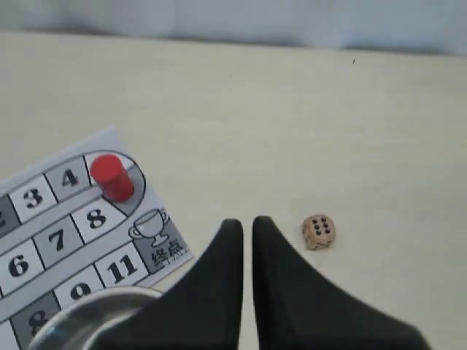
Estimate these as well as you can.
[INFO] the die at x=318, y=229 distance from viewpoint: 39.1 cm
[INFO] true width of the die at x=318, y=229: 3.4 cm
